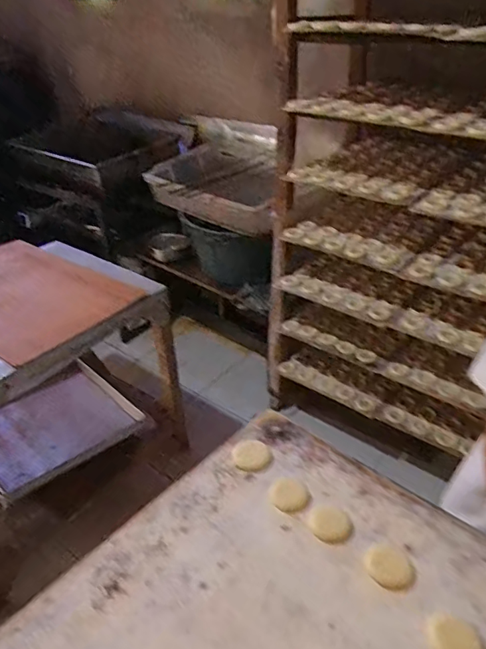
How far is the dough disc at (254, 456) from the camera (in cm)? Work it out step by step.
Edge pixels: (231, 456), (272, 456)
Physical size ≈ 6.0 cm
Size in pixels = 272 - 231 = 41 px
Focal length ≈ 510 px
Distance from the camera = focal length · physical size / size in pixels = 510 · 6.0 / 41 = 74.6 cm
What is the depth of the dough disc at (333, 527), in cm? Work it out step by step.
Edge pixels: (308, 524), (352, 524)
Physical size ≈ 5.6 cm
Size in pixels = 352 - 308 = 44 px
Distance from the camera = focal length · physical size / size in pixels = 510 · 5.6 / 44 = 64.9 cm
